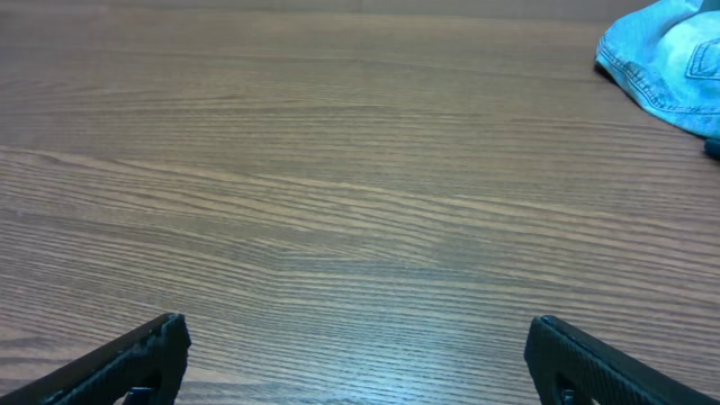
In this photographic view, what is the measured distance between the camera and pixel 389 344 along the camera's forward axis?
220 mm

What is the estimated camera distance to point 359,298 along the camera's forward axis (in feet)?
0.793

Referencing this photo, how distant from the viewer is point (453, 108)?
0.383m

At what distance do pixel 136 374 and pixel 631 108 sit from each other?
0.464 metres

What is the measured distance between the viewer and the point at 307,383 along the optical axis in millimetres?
207

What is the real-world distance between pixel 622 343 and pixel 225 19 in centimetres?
62.2

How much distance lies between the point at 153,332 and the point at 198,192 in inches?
9.87

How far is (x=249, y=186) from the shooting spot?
1.036ft

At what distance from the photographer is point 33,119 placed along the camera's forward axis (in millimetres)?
395

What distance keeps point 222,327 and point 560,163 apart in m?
0.303

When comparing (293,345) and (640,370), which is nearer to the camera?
(640,370)

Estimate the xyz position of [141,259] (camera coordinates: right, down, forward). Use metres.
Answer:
(-0.159, 0.043, 0.268)

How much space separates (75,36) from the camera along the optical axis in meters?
0.541

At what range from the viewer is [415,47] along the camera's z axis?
479mm

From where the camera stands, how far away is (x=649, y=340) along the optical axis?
0.216 meters

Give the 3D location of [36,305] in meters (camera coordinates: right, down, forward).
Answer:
(-0.217, 0.071, 0.245)

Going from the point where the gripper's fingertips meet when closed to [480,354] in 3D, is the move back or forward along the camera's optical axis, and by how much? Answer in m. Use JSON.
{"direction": "forward", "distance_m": 0.120}

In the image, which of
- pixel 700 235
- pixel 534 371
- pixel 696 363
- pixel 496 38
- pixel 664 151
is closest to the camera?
pixel 534 371

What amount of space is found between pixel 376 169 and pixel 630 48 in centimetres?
33.2

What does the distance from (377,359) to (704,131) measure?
0.364 m

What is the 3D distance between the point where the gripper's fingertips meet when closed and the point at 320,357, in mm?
137

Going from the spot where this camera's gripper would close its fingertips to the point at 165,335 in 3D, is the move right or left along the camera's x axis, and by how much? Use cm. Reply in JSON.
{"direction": "left", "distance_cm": 4.4}

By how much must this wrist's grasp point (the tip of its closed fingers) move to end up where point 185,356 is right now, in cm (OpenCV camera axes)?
(-4.5, 0.6, 0.0)

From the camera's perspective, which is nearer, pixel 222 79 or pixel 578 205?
pixel 578 205

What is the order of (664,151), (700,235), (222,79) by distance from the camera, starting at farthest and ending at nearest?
(222,79)
(664,151)
(700,235)

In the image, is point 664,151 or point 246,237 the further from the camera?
point 664,151

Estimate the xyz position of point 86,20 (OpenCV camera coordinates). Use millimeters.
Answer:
(-435, -289, 581)
